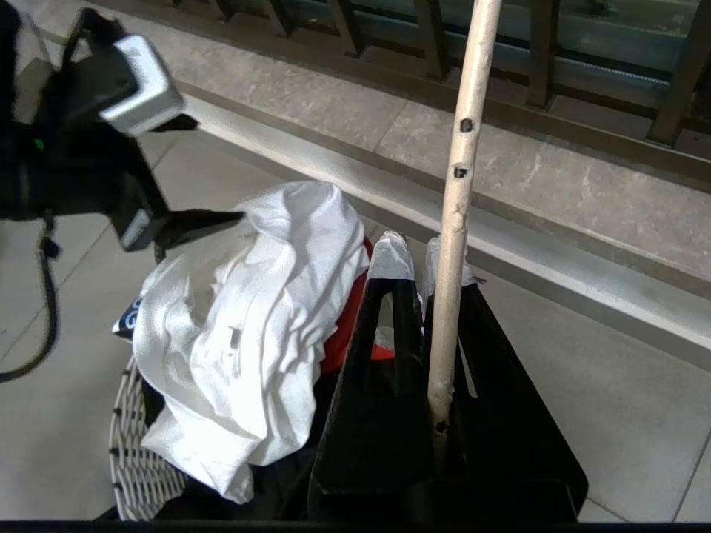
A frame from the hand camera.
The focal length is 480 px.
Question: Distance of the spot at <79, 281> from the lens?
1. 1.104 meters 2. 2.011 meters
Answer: 1.

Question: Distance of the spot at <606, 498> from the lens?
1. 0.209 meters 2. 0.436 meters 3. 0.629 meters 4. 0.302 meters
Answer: 3.

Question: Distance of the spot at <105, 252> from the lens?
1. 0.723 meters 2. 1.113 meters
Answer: 2.

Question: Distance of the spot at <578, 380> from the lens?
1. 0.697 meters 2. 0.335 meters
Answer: 1.

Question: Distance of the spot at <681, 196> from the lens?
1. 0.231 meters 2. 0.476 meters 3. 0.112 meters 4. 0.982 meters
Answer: 2.

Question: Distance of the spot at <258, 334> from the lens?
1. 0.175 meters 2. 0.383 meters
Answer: 2.

